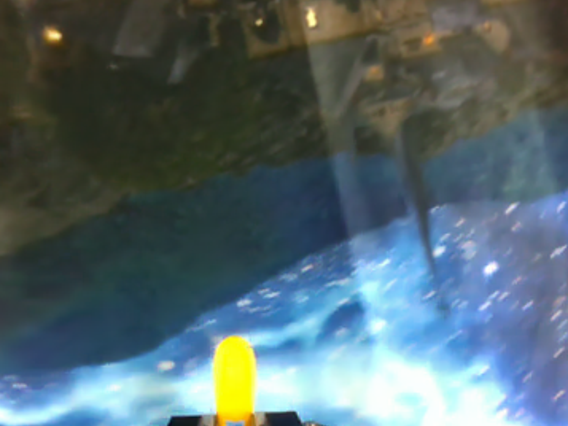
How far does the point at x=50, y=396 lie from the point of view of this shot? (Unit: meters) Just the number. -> 0.303
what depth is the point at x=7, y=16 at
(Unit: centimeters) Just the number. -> 29.1
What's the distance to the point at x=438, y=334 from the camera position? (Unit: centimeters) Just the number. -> 32.4
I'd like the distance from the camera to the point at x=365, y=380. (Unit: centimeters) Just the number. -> 32.1
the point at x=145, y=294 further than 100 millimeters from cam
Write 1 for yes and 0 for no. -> 1
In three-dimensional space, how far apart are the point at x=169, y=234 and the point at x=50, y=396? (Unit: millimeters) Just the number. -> 87
